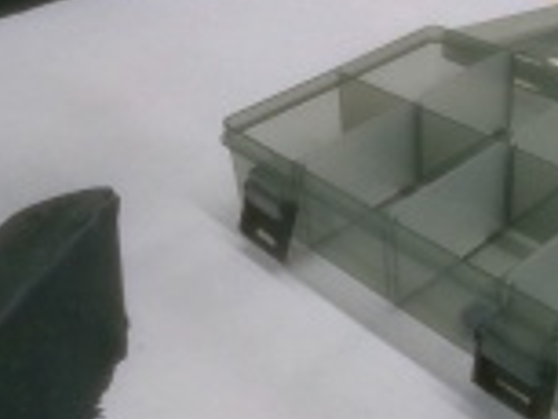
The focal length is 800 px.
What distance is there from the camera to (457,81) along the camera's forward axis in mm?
335

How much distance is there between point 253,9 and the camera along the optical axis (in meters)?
0.53

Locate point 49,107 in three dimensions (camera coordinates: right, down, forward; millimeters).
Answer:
(-123, -56, 440)

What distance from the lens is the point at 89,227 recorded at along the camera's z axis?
0.284 ft

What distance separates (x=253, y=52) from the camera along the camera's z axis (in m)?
0.47

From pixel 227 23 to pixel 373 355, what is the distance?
30.5 cm

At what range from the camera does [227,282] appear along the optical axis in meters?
0.31

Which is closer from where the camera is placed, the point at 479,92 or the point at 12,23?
the point at 479,92

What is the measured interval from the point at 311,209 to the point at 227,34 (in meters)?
0.24

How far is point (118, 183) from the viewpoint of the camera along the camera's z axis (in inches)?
14.64

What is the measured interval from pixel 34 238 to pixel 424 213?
0.659 ft

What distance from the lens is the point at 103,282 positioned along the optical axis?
0.09 m

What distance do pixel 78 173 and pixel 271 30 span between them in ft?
0.58

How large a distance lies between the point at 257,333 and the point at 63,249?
0.20 meters

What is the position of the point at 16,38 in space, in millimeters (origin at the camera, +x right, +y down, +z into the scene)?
(-168, -111, 522)

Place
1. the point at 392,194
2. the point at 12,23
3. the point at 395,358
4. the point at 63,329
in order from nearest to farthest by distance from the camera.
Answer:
the point at 63,329, the point at 395,358, the point at 392,194, the point at 12,23

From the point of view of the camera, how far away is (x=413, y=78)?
37.9 centimetres

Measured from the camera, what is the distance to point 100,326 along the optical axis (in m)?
0.09

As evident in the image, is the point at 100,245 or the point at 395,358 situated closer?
the point at 100,245

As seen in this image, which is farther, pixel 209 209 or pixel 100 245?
pixel 209 209

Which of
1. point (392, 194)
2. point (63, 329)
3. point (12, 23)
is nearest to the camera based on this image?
point (63, 329)

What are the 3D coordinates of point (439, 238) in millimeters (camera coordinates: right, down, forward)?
(58, 10, 281)

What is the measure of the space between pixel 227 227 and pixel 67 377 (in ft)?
0.83
